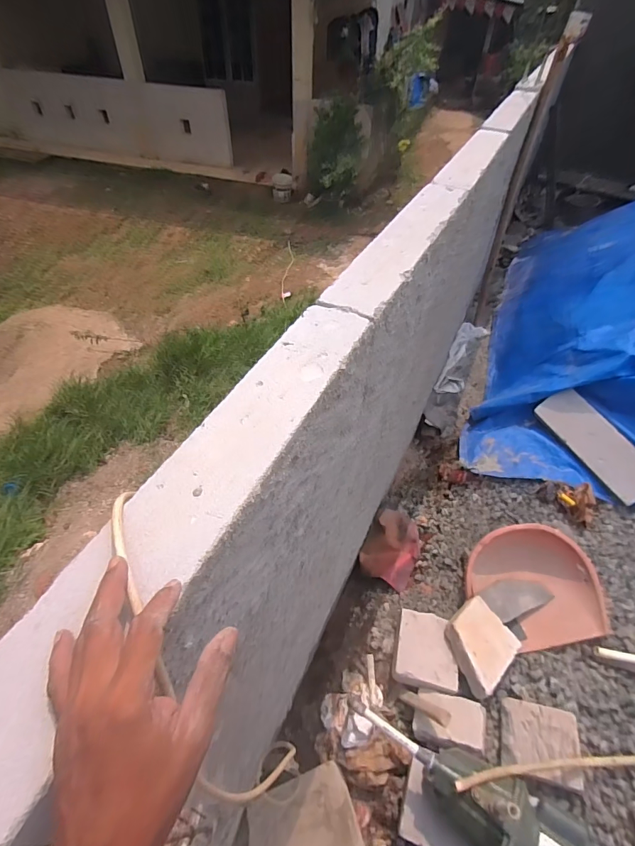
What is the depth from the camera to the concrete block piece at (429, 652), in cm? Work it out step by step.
Edge pixels: (426, 612), (426, 689)
True span parallel to the image plane: about 24.8 cm
Span in the image = 689 - 612 = 77 px
Focal length: about 400 px
Depth = focal length * true span / span in the image = 400 * 24.8 / 77 = 128.8 cm
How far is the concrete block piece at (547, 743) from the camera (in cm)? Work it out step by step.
Edge pixels: (503, 699), (580, 793)
True span parallel to the image plane: about 32.3 cm
Span in the image = sqrt((580 - 503)^2 + (793 - 699)^2) = 122 px
Depth = focal length * true span / span in the image = 400 * 32.3 / 122 = 105.9 cm
